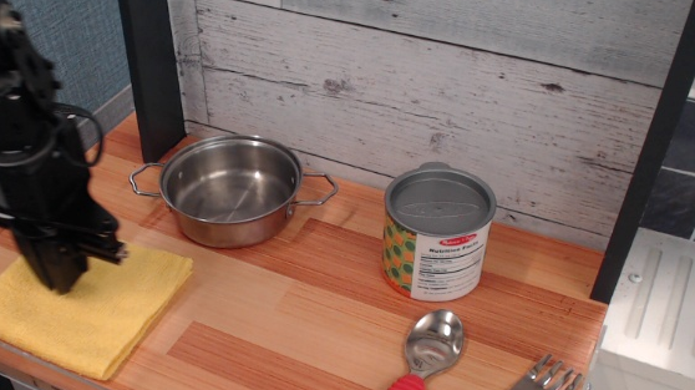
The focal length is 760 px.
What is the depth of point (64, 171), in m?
0.428
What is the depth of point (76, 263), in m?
0.474
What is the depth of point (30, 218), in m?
0.430
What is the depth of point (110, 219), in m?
0.426
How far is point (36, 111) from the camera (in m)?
0.392
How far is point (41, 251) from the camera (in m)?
0.465
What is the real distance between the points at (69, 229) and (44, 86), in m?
0.086
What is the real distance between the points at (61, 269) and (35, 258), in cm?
1.9
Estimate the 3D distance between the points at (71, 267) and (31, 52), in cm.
13.2
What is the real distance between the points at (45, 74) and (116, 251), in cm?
10.3
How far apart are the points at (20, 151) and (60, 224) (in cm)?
5.6
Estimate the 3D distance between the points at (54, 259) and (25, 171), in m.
0.068
